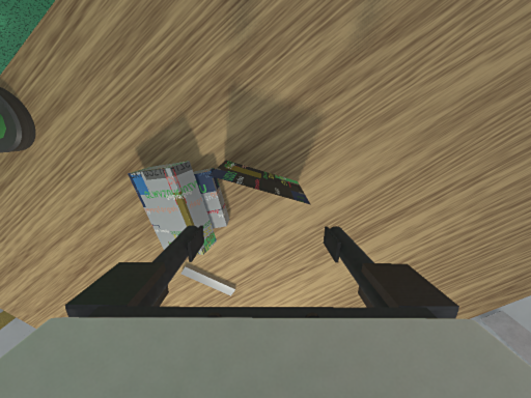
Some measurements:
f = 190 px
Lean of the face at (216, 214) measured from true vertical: 89 deg
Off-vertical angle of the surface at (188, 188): 21 deg
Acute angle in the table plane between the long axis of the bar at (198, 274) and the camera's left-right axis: 32 deg
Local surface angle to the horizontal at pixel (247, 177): 90 deg
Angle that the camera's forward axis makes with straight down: 22 deg
